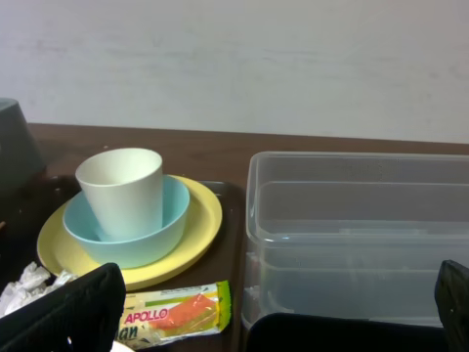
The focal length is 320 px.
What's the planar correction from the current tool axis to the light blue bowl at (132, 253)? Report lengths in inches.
left by 5.1 in and down by 4.5 in

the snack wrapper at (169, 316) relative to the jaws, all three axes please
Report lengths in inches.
left by 3.4 in, down by 5.6 in and forward by 4.5 in

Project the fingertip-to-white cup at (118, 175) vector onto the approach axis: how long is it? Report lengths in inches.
8.7 in

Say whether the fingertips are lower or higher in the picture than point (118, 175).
lower

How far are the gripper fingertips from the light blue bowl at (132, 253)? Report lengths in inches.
9.3 in

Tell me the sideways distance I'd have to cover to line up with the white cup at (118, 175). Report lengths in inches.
left by 6.3 in

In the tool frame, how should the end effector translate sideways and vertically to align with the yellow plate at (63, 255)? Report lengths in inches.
left by 8.1 in and down by 5.0 in

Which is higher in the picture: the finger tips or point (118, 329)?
the finger tips

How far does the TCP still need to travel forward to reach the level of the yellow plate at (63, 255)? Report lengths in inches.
6.8 in

